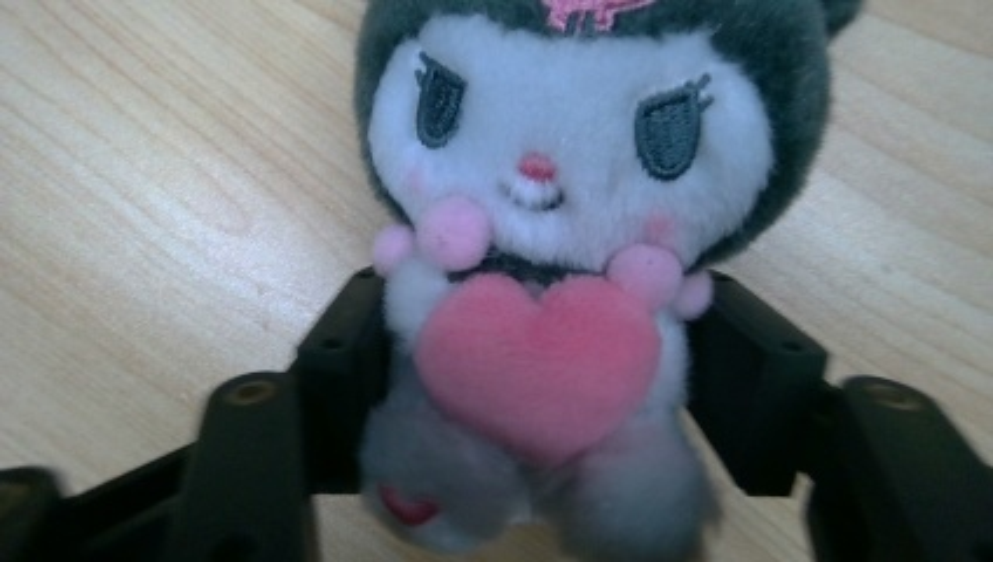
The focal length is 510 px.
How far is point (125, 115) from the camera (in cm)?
11.2
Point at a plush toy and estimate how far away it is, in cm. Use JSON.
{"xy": [591, 132], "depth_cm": 5.9}
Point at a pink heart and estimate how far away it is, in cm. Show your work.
Location: (535, 366)
Edges: (445, 300), (633, 409)
Size in pixels = √((633 - 445)² + (409 - 300)²) = 217 px
True size ≈ 2.4 cm
Distance = focal length · true size / size in pixels = 510 · 2.4 / 217 = 5.6 cm
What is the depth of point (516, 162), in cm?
6.1
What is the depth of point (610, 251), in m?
0.061
